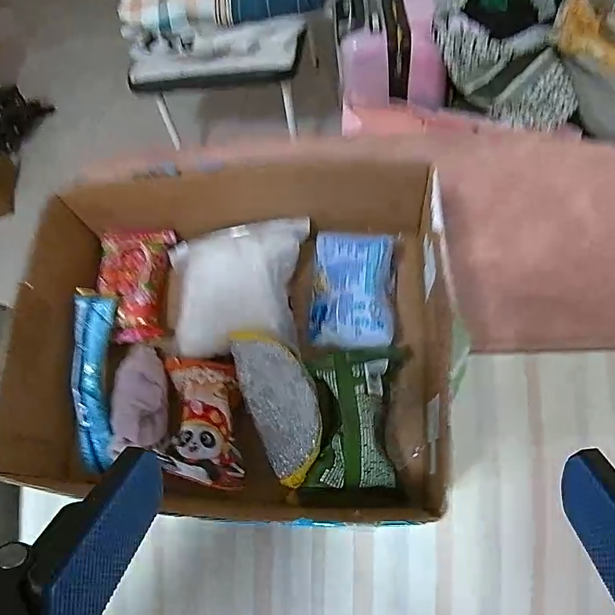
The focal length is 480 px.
Would cropping away the right half of this picture keep the part of the open cardboard box near 36,401 in view?
yes
If the image centre were the origin and the x-axis pointed left, would the open cardboard box near 36,401's x value be negative or positive?
positive
If the camera pans right, will the panda snack bag near 204,425 drift toward the middle of the frame?
no
If this picture were rotated 90 degrees counterclockwise, which of the grey sponge or the white soft pack would be further left?
the white soft pack
